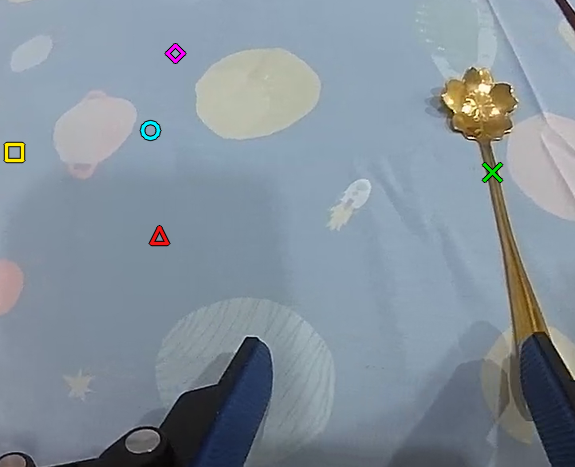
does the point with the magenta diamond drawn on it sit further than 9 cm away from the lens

Yes

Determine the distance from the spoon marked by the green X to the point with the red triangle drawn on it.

11.0 cm

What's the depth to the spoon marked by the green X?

15.3 cm

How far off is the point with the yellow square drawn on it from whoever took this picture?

17.2 cm

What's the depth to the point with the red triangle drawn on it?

15.0 cm

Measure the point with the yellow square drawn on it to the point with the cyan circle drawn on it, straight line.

6.0 cm

